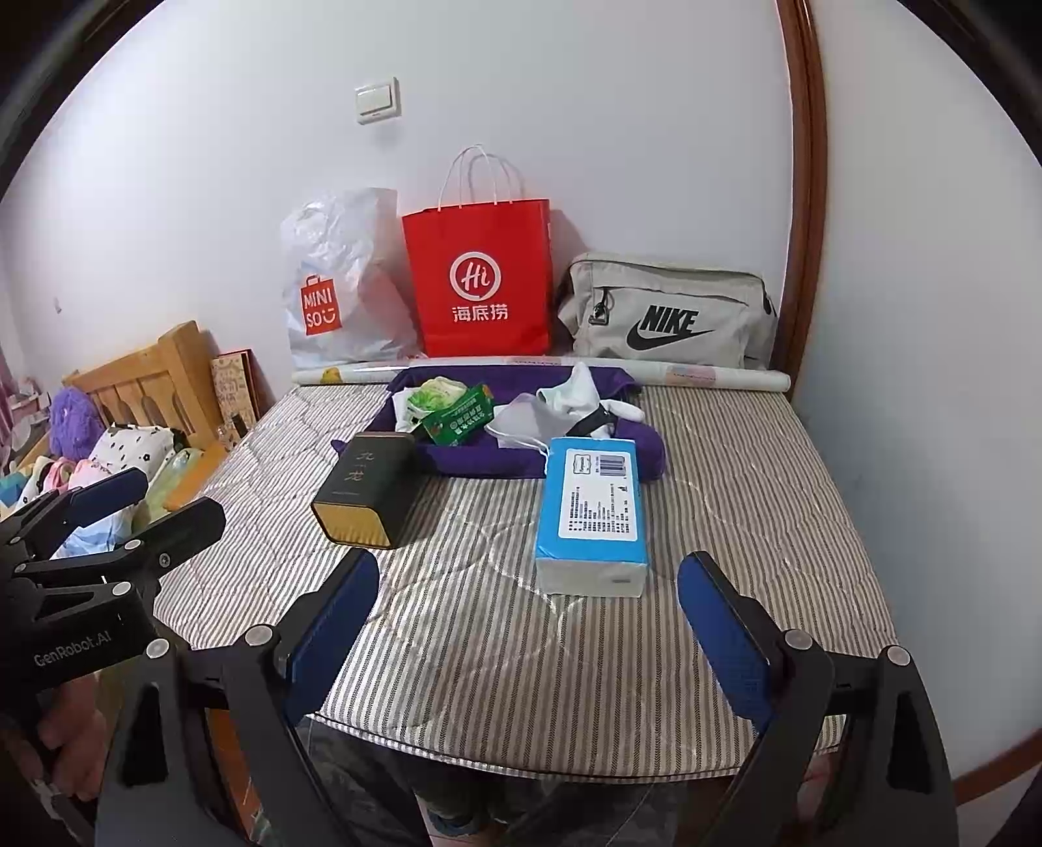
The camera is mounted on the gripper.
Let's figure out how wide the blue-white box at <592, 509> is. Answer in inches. 3.6
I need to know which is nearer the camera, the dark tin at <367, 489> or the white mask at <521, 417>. dark tin
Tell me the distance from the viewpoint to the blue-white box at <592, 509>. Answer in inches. 13.2
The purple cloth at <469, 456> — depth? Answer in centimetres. 44.4
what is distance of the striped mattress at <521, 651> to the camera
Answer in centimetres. 29.4
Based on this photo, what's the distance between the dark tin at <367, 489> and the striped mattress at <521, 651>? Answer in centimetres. 20.6
